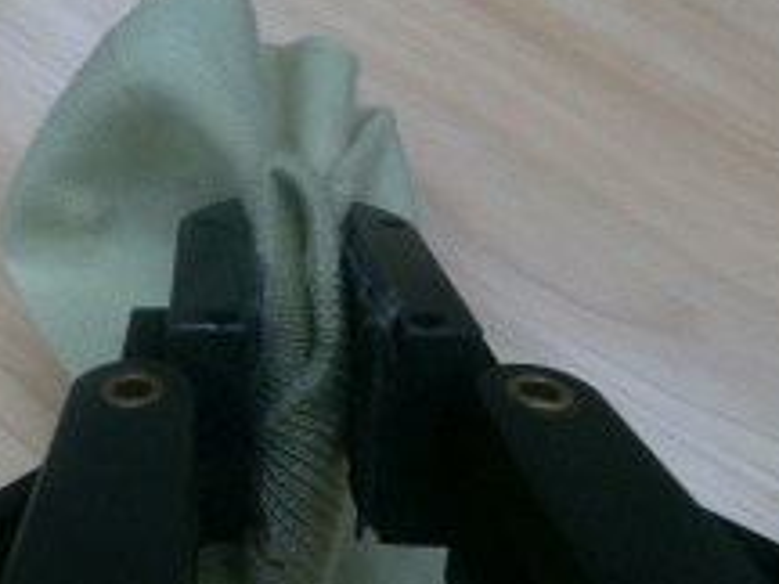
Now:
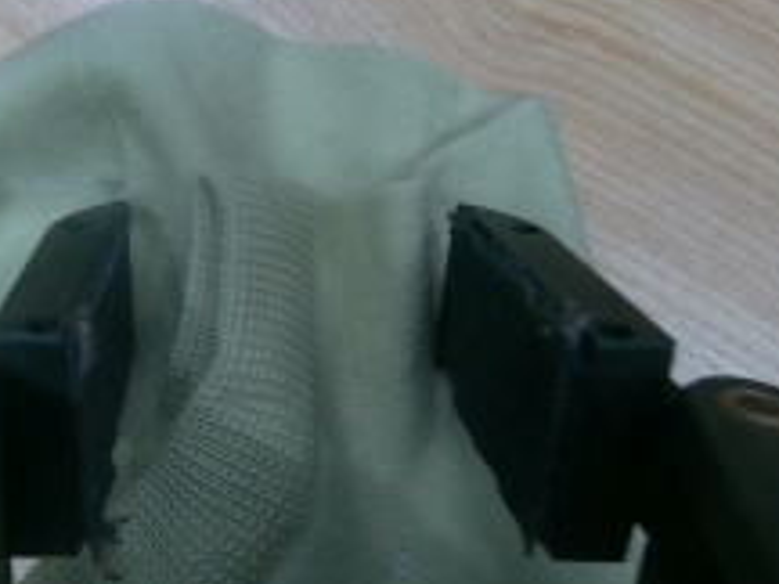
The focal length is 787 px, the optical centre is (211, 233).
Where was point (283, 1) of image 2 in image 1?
hidden
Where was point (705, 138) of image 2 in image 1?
hidden
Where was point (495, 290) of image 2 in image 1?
on the gripper
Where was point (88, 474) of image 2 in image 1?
on the gripper
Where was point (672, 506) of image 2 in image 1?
on the gripper
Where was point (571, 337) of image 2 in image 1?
on the gripper
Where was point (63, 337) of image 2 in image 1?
on the gripper
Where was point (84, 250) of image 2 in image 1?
on the gripper
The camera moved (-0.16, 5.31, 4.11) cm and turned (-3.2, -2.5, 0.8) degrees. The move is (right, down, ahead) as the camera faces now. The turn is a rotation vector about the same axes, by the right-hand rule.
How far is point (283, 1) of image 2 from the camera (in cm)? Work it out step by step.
Same point in image 1: hidden, so can't triangulate
Depth ≈ 12.5 cm
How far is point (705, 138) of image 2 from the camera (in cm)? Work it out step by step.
Same point in image 1: hidden, so can't triangulate
Depth ≈ 12.0 cm
